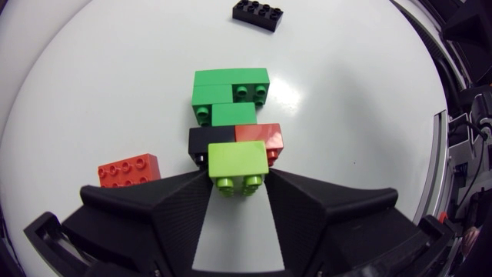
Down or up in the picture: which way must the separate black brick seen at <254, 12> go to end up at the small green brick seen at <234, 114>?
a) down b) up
a
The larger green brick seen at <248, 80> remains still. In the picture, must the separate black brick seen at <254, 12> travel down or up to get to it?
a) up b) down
b
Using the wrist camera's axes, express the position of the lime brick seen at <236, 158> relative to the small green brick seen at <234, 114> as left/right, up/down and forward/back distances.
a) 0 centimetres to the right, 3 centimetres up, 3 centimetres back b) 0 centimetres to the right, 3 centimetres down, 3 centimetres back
b
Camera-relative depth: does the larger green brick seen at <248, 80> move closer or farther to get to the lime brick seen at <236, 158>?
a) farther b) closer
b
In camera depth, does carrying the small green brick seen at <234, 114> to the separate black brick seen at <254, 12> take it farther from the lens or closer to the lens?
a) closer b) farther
b
